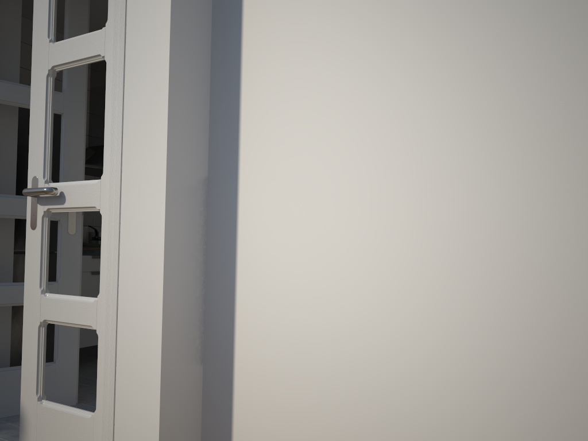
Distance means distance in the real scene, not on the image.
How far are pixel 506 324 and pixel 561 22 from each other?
30.6 inches

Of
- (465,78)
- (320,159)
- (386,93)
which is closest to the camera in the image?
(465,78)

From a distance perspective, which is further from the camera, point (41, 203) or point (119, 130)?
point (41, 203)

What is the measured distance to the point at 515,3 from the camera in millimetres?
1332

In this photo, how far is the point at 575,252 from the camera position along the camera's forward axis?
125 centimetres

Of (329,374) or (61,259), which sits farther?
(61,259)

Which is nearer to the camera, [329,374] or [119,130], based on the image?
[329,374]

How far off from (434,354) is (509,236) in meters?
0.38

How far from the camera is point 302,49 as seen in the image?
64.7 inches

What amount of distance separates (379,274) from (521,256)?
39cm

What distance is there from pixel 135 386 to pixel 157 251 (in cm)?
45

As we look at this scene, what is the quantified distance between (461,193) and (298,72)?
0.66 metres

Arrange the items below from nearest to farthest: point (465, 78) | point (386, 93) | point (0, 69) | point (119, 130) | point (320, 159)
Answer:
point (465, 78), point (386, 93), point (320, 159), point (119, 130), point (0, 69)

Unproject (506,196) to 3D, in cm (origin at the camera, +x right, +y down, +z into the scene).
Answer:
(56, -12, 133)

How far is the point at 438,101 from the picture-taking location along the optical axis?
56.0 inches

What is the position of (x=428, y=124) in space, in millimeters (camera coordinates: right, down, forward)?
(380, -328, 1436)

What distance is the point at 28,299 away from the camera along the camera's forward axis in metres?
2.06

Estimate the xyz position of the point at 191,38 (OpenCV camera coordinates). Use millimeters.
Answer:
(-350, -689, 1739)

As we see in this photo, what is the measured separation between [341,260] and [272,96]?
0.60 m

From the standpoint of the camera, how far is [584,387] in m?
1.23

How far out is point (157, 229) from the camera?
165 centimetres

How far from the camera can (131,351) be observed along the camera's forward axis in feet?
5.55

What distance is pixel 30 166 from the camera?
208cm
